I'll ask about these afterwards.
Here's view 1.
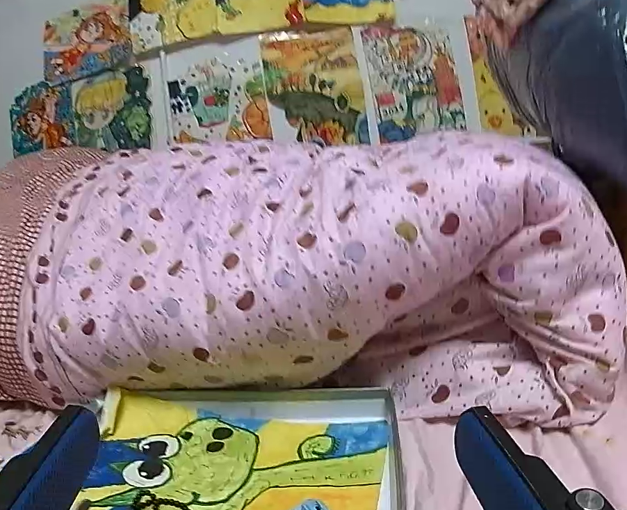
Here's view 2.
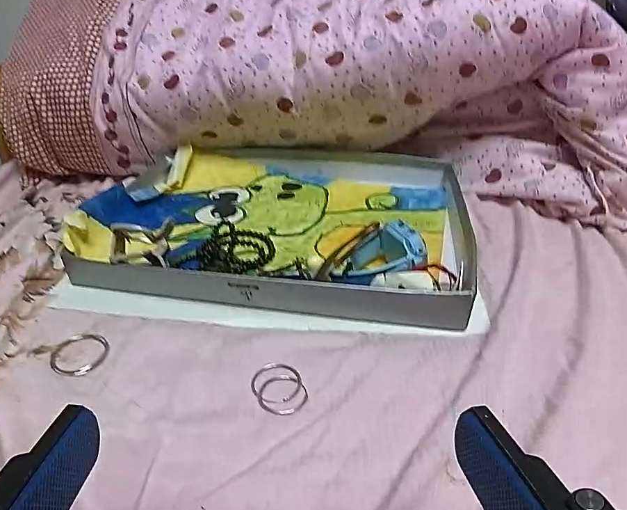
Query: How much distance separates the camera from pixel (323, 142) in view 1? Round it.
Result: The estimated depth of pixel (323, 142) in view 1 from the camera is 44 inches.
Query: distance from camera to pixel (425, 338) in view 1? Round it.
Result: The distance from the camera to pixel (425, 338) in view 1 is 18 inches.
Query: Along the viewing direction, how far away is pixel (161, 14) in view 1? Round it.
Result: Pixel (161, 14) in view 1 appears at a camera distance of 40 inches.
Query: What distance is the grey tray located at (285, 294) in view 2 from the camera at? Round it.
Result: The camera's distance to the grey tray located at (285, 294) in view 2 comes out to 12 inches.
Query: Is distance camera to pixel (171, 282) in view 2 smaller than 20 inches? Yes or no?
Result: Yes
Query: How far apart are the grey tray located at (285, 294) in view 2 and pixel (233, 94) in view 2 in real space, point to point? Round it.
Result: A string stretched from the grey tray located at (285, 294) in view 2 to pixel (233, 94) in view 2 would measure 10 inches.
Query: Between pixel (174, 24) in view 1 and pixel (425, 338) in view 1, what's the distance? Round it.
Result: In the real scene, pixel (174, 24) in view 1 and pixel (425, 338) in view 1 are separated by 42 inches, point to point.
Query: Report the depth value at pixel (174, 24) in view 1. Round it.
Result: The z-distance from the camera to pixel (174, 24) in view 1 is 40 inches.
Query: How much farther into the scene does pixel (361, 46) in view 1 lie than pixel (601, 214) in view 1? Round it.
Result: The additional distance from the camera to pixel (361, 46) in view 1, beyond pixel (601, 214) in view 1, is 28 inches.
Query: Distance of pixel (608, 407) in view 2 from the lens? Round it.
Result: Measured from the camera, pixel (608, 407) in view 2 is 8 inches away.
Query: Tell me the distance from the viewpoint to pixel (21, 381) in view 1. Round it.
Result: The distance from the camera to pixel (21, 381) in view 1 is 18 inches.
